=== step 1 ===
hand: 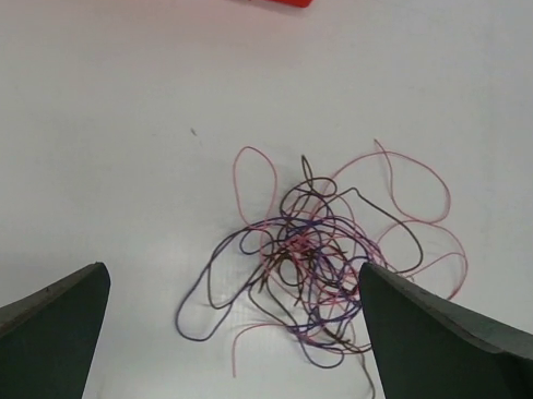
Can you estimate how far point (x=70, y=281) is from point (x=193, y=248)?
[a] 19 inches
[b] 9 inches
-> b
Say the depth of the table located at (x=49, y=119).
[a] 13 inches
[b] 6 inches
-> a
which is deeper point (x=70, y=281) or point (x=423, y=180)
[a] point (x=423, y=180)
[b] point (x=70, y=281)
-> a
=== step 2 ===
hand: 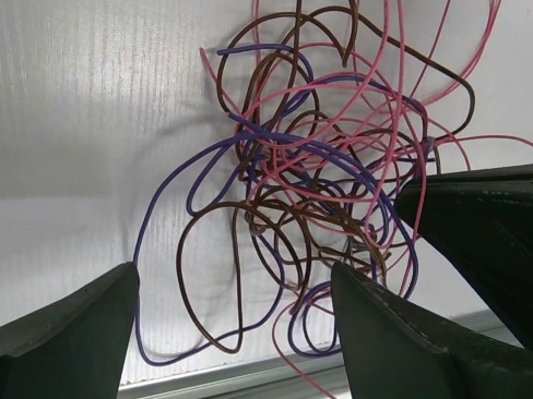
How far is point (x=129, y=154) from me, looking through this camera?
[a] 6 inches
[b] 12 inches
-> a
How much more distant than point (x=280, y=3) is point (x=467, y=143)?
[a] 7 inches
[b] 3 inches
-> b
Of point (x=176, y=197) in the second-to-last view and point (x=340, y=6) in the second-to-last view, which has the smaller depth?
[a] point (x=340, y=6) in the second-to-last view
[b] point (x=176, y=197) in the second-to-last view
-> b
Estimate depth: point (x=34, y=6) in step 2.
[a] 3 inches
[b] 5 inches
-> b
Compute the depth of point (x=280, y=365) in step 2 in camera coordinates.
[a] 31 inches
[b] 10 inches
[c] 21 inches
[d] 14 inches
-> b
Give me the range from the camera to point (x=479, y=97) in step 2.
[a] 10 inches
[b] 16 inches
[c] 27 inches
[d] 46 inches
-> a
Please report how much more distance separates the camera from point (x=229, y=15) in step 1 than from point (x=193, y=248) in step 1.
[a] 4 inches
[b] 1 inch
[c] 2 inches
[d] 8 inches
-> c
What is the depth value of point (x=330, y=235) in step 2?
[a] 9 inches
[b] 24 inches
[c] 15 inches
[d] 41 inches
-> a
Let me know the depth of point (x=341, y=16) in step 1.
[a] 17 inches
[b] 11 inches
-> a
